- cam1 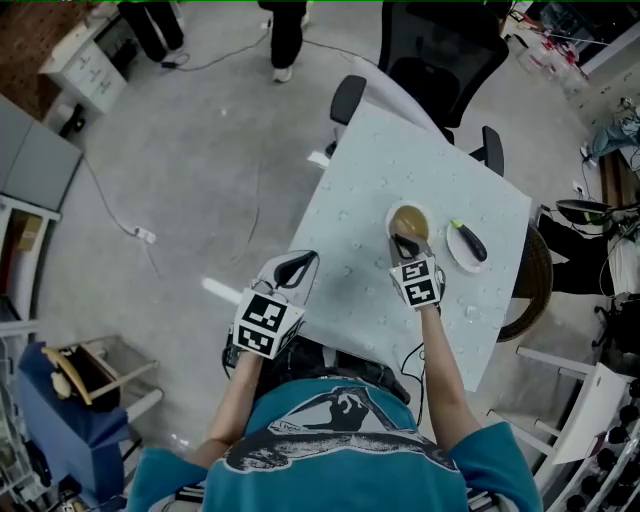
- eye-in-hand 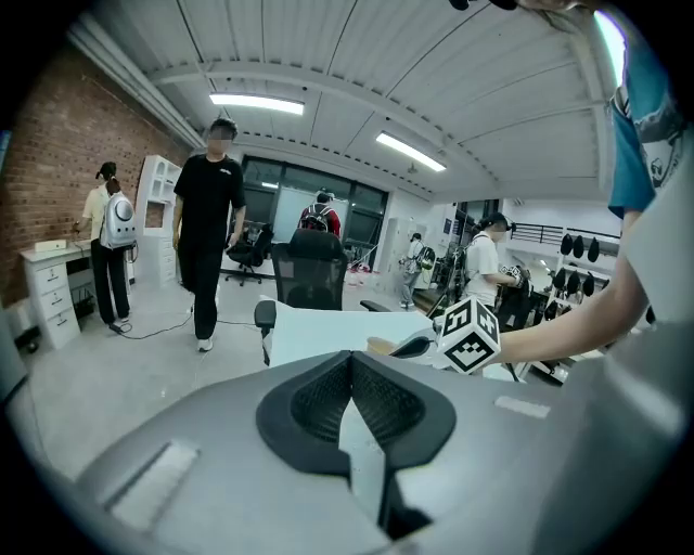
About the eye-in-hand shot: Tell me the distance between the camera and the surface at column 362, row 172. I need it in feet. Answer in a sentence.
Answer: The camera is 10.6 feet from the surface at column 362, row 172.
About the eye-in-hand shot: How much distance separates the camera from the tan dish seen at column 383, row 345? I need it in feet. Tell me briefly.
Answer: Roughly 1.4 feet.
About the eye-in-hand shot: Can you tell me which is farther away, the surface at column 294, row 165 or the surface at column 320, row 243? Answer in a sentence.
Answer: The surface at column 294, row 165 is the more distant one.
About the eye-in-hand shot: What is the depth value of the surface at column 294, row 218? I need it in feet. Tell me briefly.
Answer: 11.2 feet.
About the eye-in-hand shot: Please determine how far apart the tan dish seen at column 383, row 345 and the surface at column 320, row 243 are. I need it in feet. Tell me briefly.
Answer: Roughly 2.5 feet in a straight line.
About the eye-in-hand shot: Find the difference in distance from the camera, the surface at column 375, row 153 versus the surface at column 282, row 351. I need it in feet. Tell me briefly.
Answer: 7.6 feet more distance.
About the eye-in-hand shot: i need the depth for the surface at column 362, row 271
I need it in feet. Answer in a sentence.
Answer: The surface at column 362, row 271 sits about 12.5 feet away.
